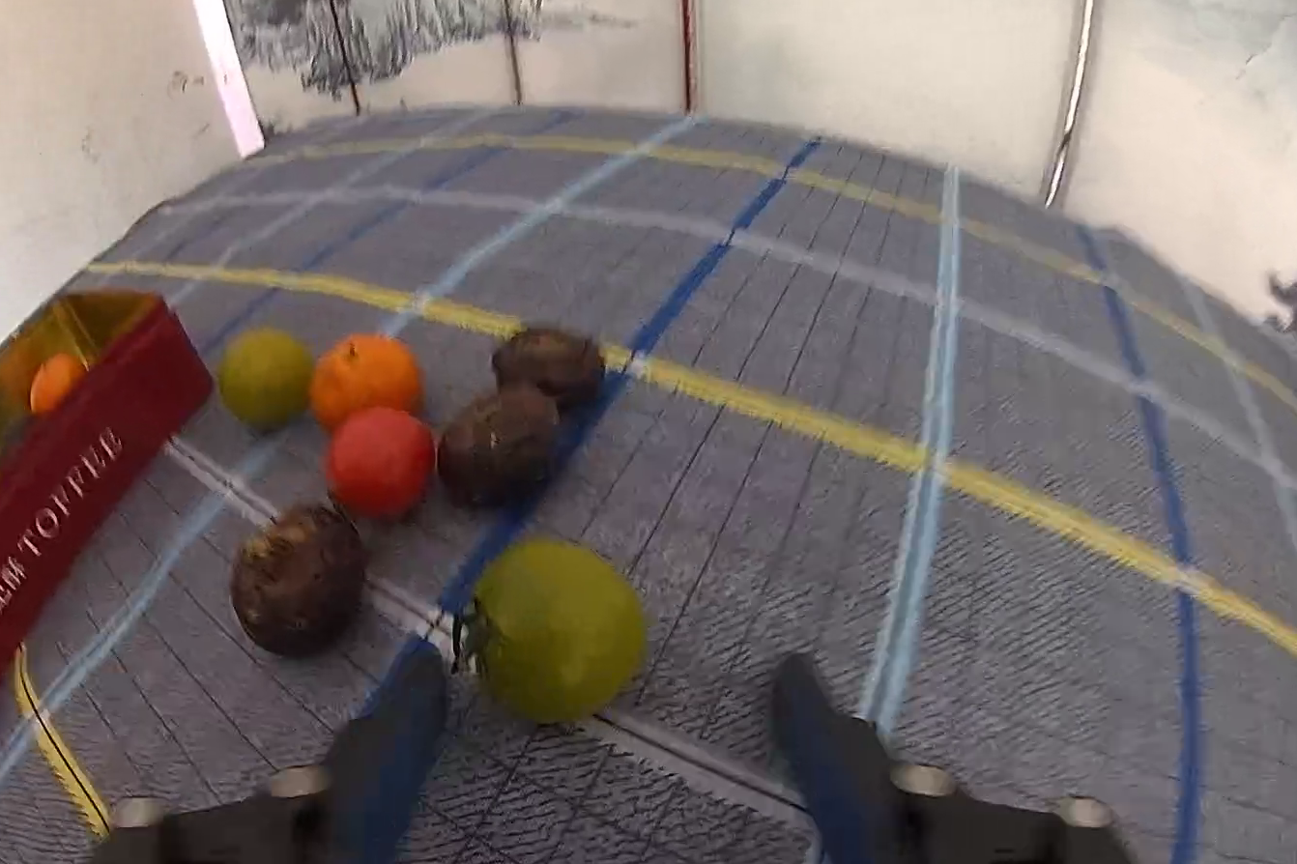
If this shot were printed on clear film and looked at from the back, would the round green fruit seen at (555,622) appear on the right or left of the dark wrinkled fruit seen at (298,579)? left
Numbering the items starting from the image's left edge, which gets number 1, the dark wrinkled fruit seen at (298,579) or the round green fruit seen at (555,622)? the dark wrinkled fruit
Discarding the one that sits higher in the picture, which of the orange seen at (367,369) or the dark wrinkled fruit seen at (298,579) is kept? the dark wrinkled fruit
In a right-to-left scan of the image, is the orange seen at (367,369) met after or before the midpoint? after
